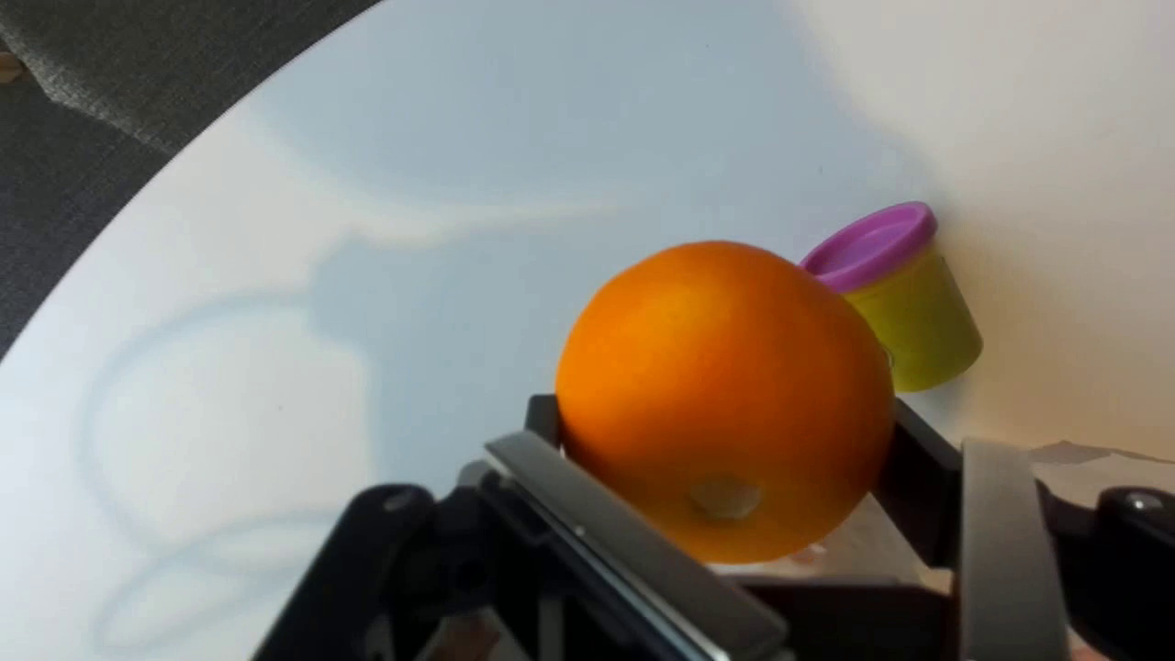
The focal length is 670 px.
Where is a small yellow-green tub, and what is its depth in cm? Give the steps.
Location: (922, 321)
Edge pixels: (854, 222), (966, 369)
Size in pixels = sqrt((966 - 854)**2 + (369 - 222)**2) = 185 px
True size ~ 6.7 cm
Depth = focal length * true size / size in pixels = 670 * 6.7 / 185 = 24.3 cm
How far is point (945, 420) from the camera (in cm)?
27.8
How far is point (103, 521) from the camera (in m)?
0.283
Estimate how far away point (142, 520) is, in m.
0.283
